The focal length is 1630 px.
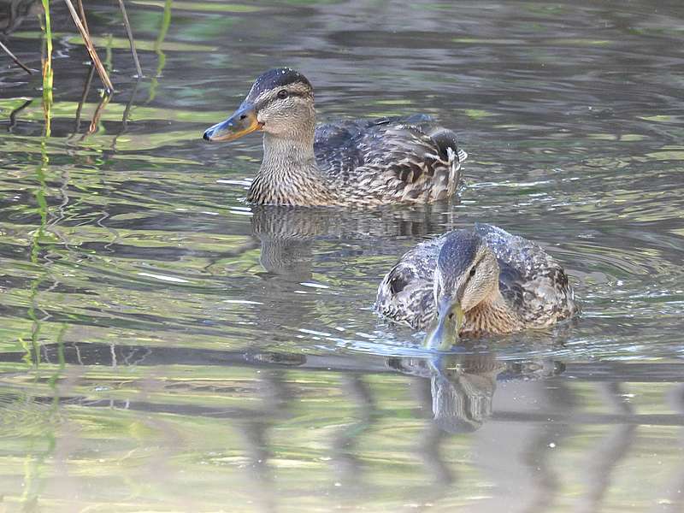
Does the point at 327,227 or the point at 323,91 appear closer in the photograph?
the point at 327,227

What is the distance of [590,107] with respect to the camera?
14469 mm

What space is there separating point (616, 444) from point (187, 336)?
8.17ft

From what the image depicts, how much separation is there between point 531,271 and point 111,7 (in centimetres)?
1022

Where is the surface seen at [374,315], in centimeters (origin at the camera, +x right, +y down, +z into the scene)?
(18, 33, 892)

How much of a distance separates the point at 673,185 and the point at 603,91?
325cm

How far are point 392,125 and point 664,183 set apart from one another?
2.19m

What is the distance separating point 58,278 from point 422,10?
32.3ft

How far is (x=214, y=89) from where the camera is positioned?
1502 centimetres

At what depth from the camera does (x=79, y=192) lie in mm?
11547

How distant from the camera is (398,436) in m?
6.93

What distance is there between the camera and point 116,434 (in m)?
6.86

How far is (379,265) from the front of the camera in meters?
10.1

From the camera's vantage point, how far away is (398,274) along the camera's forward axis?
355 inches

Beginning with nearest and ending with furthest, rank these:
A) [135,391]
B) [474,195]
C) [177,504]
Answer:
[177,504] → [135,391] → [474,195]

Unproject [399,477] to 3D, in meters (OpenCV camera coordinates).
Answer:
(0.23, 0.87, 6.43)

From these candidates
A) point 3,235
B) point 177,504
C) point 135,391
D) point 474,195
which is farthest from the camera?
point 474,195

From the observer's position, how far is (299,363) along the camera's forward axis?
26.1 feet

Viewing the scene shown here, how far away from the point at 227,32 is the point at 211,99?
279 centimetres

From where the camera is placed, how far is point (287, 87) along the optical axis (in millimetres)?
12305

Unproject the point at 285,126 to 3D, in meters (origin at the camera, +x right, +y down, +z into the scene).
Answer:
(-0.43, -0.99, 12.41)

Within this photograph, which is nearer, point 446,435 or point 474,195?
point 446,435
